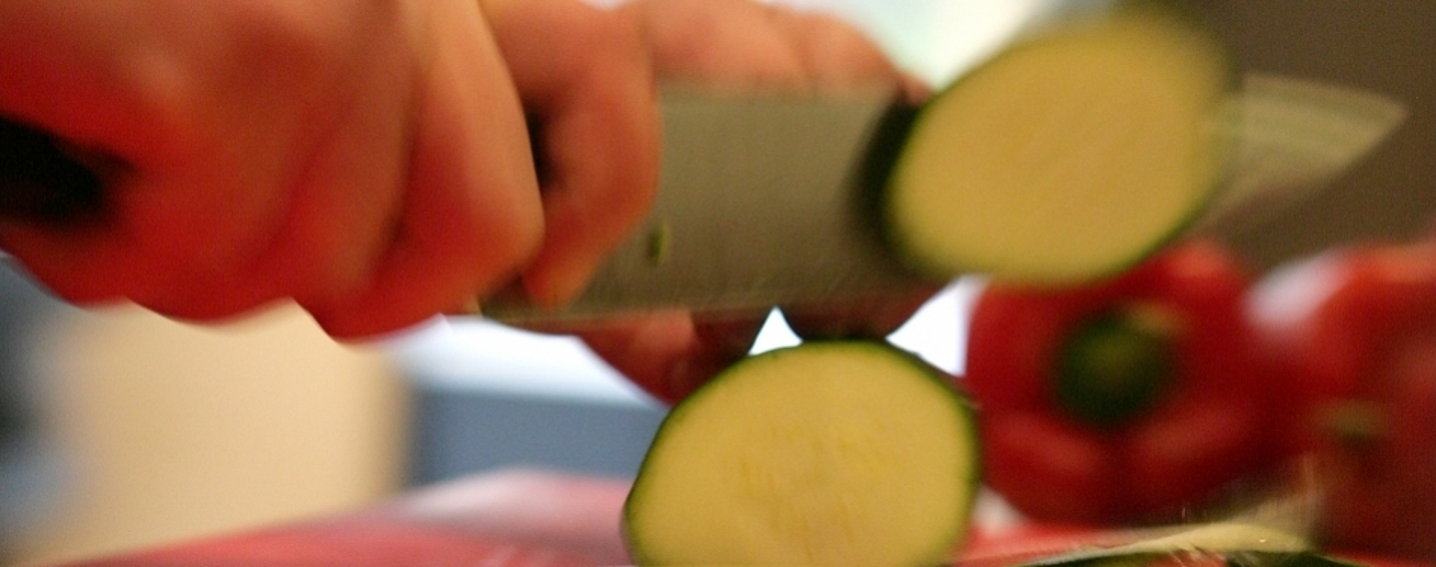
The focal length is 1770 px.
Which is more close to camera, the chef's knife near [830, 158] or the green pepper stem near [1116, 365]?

chef's knife

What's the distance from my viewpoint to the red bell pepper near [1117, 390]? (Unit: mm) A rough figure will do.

469

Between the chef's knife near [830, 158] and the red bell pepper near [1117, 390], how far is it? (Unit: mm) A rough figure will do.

168

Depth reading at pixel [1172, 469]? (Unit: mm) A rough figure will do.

457

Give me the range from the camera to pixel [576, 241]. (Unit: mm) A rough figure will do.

297

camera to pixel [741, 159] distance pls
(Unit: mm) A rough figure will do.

327

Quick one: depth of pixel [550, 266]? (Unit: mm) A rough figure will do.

298

